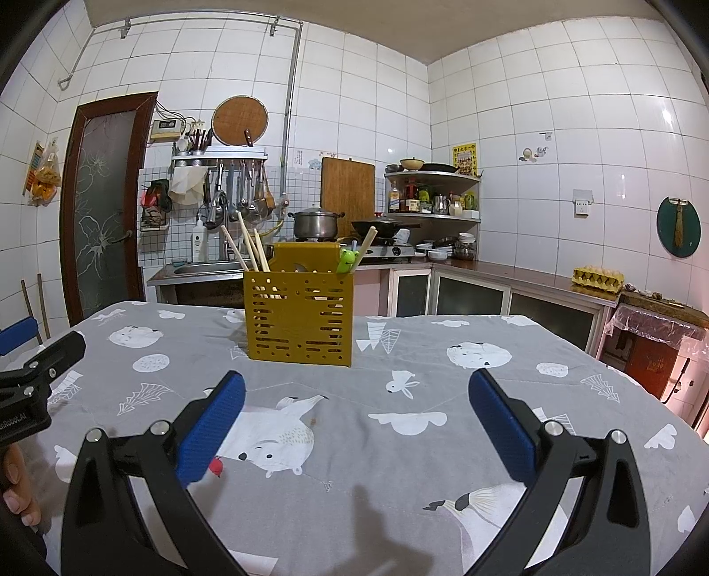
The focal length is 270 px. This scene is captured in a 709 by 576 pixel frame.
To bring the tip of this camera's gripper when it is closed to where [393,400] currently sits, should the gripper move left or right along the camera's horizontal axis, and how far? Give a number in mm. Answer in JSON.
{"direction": "right", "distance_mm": 42}

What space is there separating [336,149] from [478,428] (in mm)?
1940

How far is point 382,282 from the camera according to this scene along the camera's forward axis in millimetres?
1527

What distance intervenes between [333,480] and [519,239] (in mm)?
1946

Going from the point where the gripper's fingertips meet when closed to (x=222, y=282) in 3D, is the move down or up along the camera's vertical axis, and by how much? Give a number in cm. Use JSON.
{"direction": "up", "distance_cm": 7.6}

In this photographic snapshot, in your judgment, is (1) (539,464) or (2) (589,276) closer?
(1) (539,464)

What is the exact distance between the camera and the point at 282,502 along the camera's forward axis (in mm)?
149

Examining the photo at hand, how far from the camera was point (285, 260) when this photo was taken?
0.420 metres

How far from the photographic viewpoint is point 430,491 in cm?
16.2

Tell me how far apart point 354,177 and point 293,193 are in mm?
480

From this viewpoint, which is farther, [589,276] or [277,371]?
[589,276]

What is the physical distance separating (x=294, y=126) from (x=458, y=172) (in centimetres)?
134.4

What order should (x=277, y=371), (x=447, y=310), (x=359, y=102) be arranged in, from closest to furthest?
(x=277, y=371) → (x=447, y=310) → (x=359, y=102)

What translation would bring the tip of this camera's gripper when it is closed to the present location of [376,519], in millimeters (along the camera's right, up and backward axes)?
(14, -122, -10)

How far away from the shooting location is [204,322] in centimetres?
48.6

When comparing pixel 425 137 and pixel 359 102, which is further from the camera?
pixel 425 137

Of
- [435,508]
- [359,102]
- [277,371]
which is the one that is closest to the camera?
[435,508]

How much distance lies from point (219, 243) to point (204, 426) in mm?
1658

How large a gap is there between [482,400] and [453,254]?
6.769 feet

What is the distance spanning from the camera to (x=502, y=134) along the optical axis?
157.7 cm

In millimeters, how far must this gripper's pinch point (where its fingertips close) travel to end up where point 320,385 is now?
209

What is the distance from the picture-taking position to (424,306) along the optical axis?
1684 mm

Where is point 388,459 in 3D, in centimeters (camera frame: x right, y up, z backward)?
(2.9, -14.4, -20.0)

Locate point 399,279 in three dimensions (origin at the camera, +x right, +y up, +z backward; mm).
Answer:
(250, 66, -1535)

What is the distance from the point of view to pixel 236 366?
345 millimetres

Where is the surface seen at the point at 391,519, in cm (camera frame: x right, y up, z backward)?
(2.5, -15.8, -13.9)

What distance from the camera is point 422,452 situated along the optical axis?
0.681 ft
